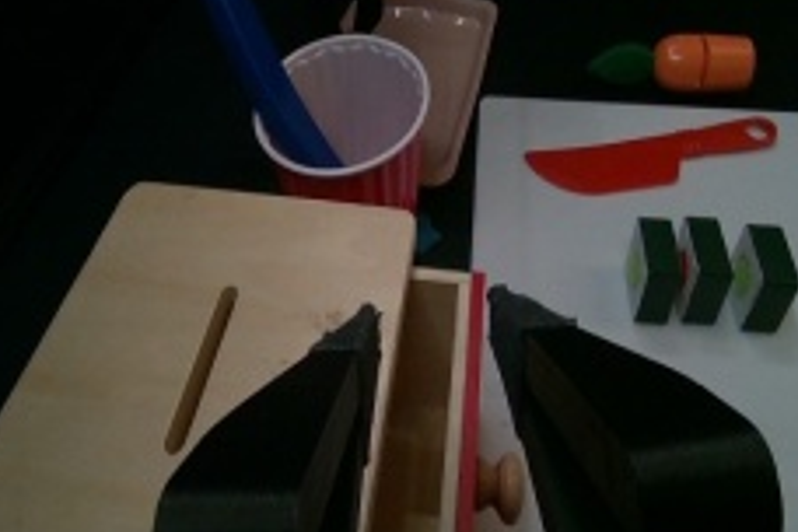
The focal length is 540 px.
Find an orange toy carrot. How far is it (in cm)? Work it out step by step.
Location: (694, 57)
Endpoints: (589, 64), (754, 64)
Size in pixels = 754 − 589 = 165 px
Actual size ≈ 12.8 cm
Depth = focal length × actual size ÷ size in pixels = 540 × 12.8 ÷ 165 = 41.9 cm
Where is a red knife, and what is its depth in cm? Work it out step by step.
Location: (659, 159)
Endpoints: (539, 177), (774, 141)
Size in pixels = √((774 − 539)² + (177 − 141)²) = 238 px
Actual size ≈ 18.3 cm
Depth = focal length × actual size ÷ size in pixels = 540 × 18.3 ÷ 238 = 41.5 cm
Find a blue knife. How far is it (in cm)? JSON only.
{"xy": [257, 54], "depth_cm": 28.3}
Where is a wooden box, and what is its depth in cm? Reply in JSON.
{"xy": [236, 376], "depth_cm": 20.6}
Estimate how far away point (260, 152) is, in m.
0.44
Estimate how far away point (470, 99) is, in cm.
45.0
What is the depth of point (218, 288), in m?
0.23
